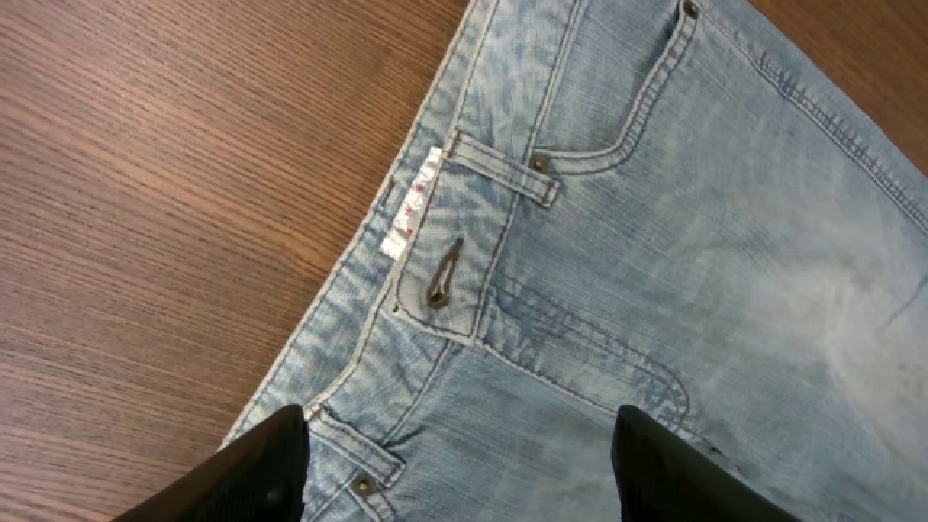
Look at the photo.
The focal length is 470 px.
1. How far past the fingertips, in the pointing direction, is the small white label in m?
0.121 m
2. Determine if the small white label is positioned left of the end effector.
yes
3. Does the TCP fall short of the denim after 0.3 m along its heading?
no
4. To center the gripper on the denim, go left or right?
right
